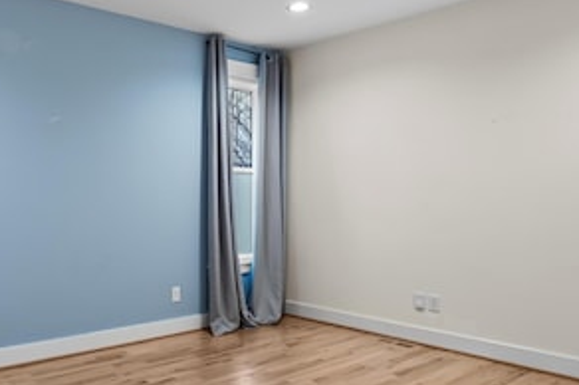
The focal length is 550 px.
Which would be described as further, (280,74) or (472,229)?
(280,74)

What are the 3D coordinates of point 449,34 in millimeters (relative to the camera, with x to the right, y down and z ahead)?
(1154, -1207, 4643)

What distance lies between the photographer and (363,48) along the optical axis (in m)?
5.13

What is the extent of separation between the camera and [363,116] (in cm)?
515

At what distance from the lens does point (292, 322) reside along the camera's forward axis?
5320mm

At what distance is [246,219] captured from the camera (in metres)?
5.43

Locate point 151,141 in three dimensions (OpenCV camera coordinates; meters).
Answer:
(-1.15, -0.42, 4.46)

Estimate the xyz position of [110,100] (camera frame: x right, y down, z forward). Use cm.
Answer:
(-141, -73, 414)

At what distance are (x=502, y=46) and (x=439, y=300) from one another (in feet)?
6.33

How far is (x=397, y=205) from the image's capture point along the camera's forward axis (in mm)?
4932

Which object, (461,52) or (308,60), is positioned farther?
(308,60)

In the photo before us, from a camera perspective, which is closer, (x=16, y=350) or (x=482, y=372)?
(x=16, y=350)

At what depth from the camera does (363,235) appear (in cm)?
513

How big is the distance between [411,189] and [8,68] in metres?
3.28

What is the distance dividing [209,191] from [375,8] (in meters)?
1.97

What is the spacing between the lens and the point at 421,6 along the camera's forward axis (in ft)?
15.1

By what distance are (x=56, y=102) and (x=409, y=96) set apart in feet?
9.31

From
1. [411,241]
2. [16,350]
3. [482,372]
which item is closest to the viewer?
[16,350]

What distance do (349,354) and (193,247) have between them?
1539 mm

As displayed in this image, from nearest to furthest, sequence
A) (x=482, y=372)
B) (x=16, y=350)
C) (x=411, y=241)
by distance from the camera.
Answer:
(x=16, y=350)
(x=482, y=372)
(x=411, y=241)

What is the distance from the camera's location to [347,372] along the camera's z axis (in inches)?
154

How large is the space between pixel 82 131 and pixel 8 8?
1.00 metres

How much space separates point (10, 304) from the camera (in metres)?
3.47
